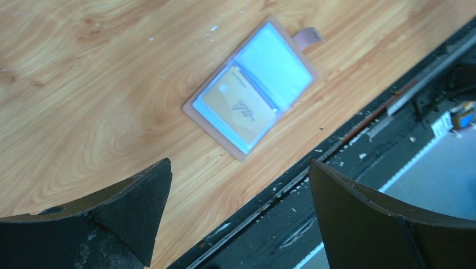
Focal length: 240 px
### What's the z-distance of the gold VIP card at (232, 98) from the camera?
0.291 m.

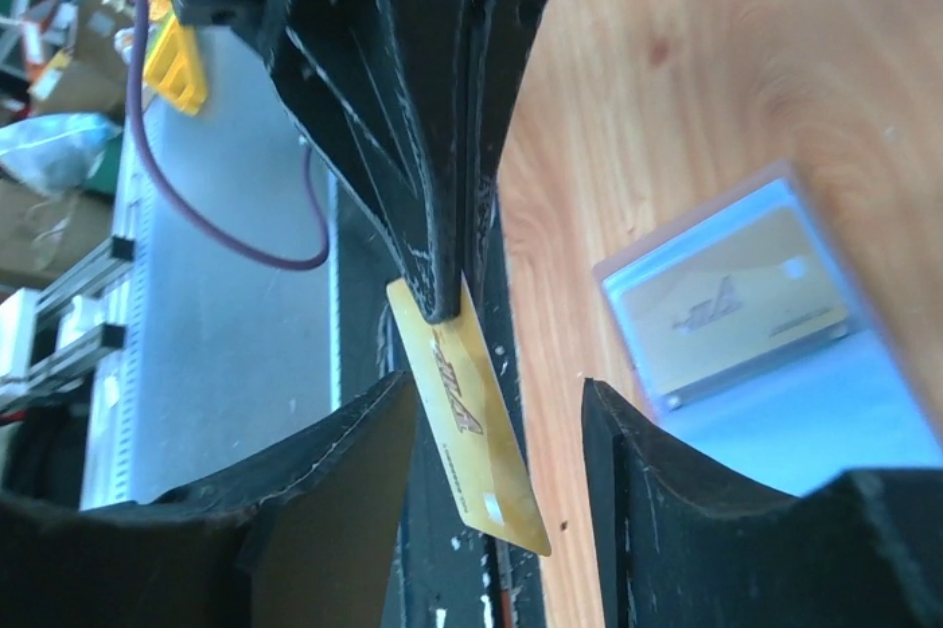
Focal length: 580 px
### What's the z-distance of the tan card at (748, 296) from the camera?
0.247 m.

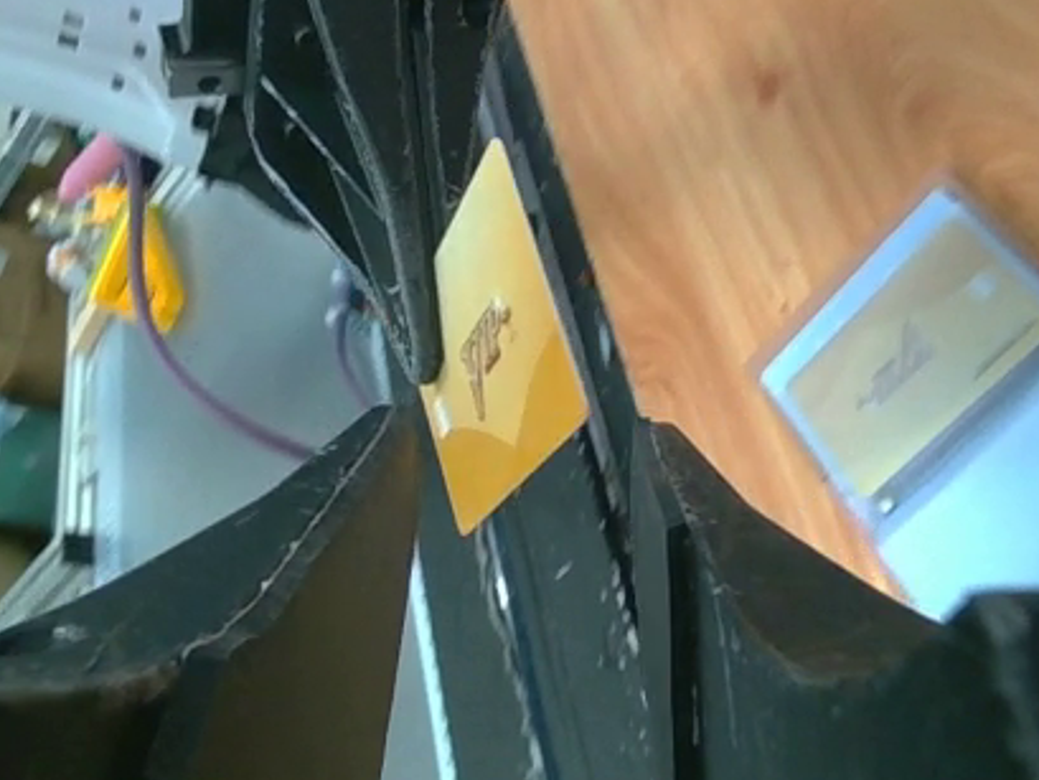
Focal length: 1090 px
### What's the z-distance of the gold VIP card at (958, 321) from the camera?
0.351 m.

